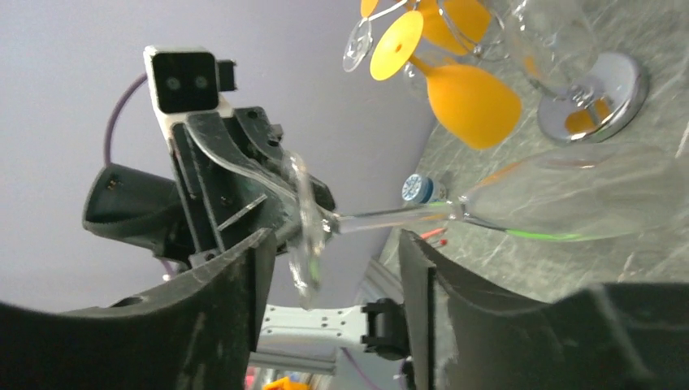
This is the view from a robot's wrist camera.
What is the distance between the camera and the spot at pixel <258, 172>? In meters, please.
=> 0.185 meters
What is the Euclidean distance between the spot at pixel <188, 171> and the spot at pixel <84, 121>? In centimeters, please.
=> 57.7 centimeters
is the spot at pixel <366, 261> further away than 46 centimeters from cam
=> yep
